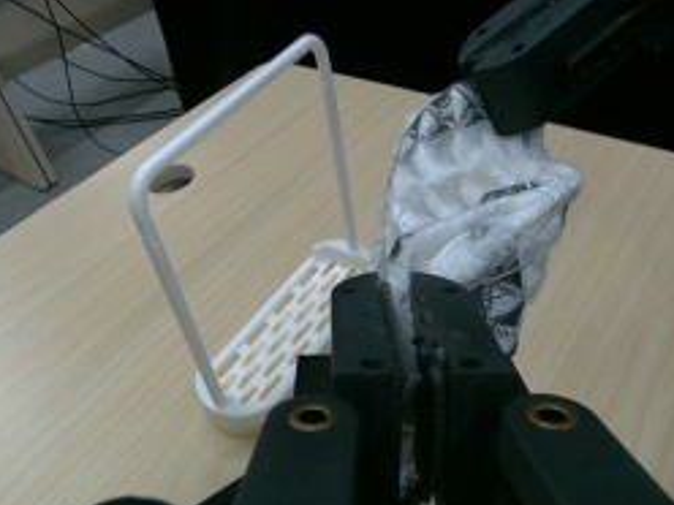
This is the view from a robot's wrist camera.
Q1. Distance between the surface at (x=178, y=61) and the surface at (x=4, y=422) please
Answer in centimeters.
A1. approximately 133.0 centimeters

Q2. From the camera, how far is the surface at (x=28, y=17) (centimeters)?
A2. approximately 153.6 centimeters

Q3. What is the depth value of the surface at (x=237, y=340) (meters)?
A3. approximately 0.405 meters

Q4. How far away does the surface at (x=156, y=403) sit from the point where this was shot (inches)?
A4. approximately 15.4 inches

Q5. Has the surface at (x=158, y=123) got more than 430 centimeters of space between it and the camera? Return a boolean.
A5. false

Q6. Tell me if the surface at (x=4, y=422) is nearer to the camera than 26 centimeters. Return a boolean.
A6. false

